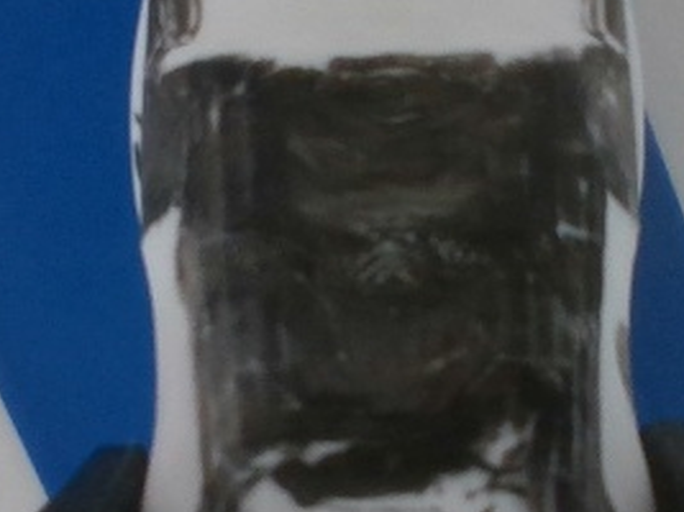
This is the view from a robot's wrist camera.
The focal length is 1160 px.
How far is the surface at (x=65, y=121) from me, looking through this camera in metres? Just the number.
0.168
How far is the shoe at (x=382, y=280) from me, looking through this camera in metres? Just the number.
0.088
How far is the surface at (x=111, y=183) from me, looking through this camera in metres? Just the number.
0.170
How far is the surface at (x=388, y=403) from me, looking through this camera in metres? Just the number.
0.086
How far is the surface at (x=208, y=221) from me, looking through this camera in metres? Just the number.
0.092
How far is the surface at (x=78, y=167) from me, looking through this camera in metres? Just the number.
0.169
